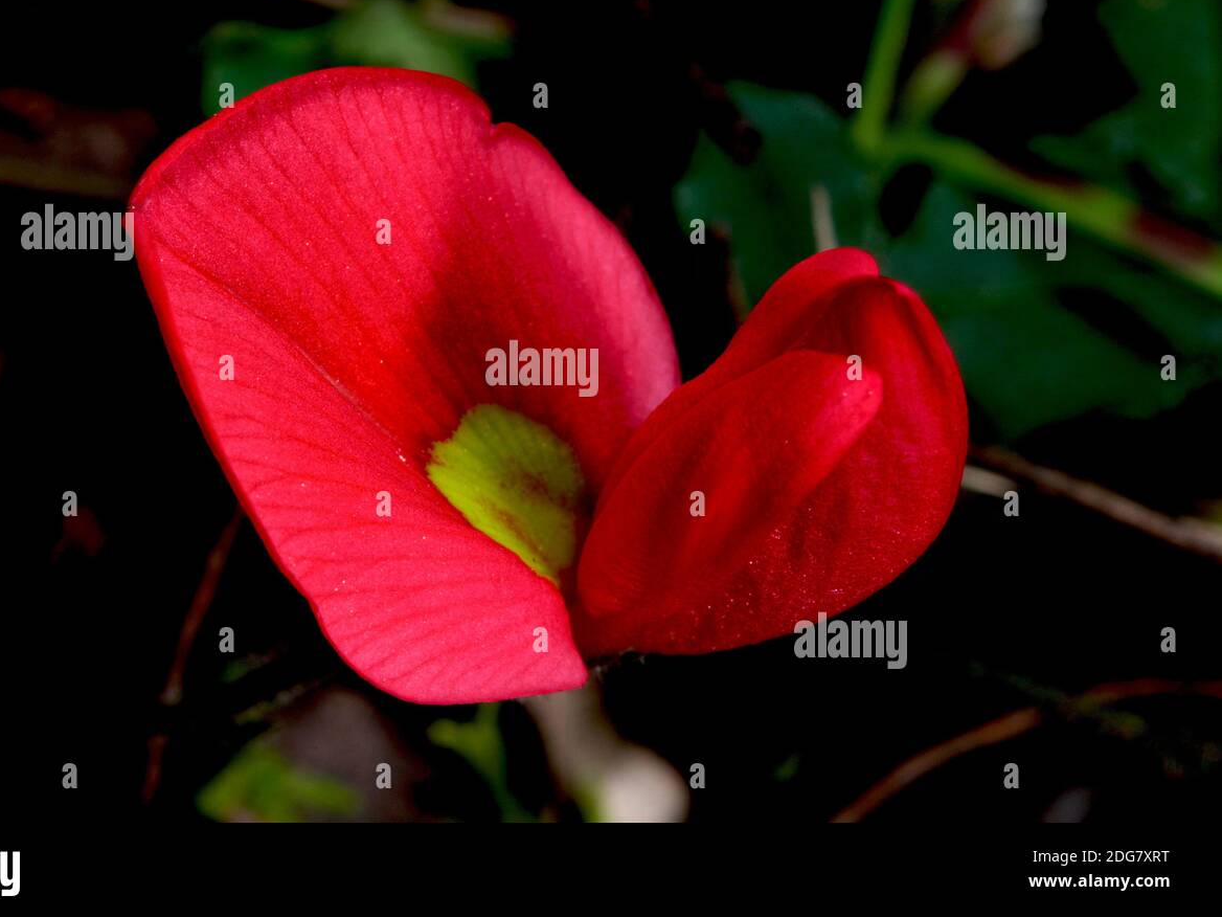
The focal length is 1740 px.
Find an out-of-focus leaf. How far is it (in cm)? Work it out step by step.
Position in the image: (341, 45)
Edge pixels: (202, 59), (504, 37)
Span in pixels = sqrt((504 - 202)^2 + (59 - 37)^2) = 303 px
True span ≈ 1.2 cm
Distance from the camera = focal length * true span / span in pixels = 1740 * 1.2 / 303 = 6.9 cm
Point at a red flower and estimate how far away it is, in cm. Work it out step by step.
Position in the image: (465, 437)
Edge pixels: (138, 240), (907, 559)
Span in pixels = sqrt((907 - 138)^2 + (559 - 240)^2) = 833 px
True span ≈ 2.4 cm
Distance from the camera = focal length * true span / span in pixels = 1740 * 2.4 / 833 = 5.0 cm
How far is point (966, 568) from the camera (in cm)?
7.2
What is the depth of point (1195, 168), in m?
0.079
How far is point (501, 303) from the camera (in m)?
0.053
